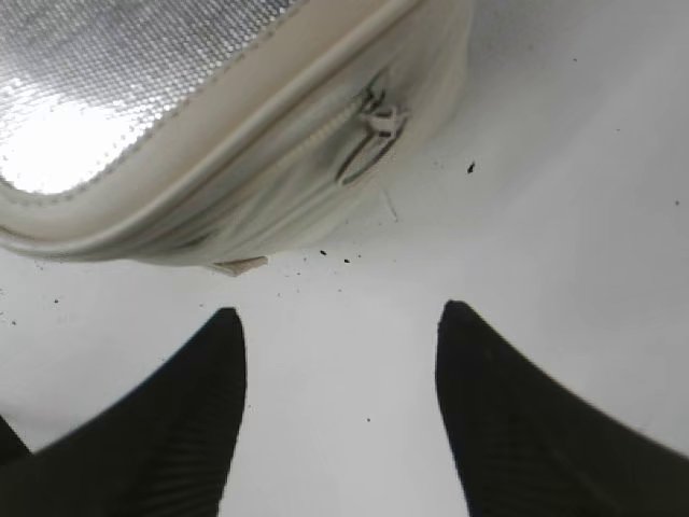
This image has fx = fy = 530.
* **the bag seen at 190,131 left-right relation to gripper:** left
